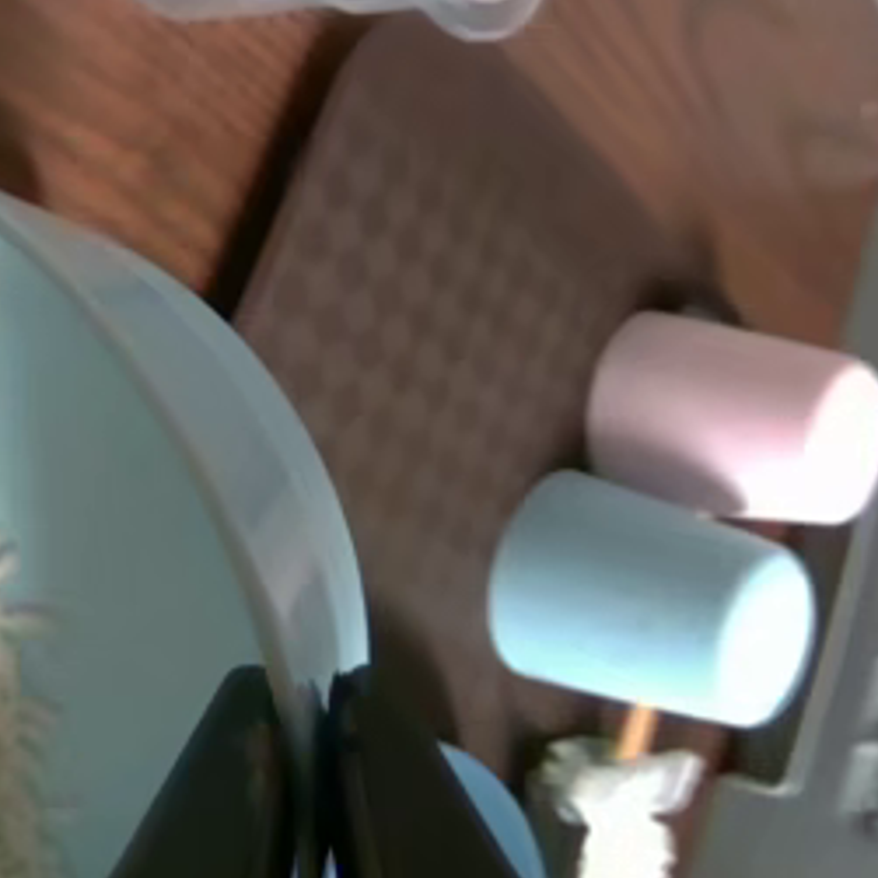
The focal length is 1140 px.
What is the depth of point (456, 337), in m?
0.366
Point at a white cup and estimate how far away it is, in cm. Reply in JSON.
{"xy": [645, 599], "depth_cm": 35.2}
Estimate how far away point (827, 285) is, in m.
0.557
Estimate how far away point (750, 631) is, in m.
0.342
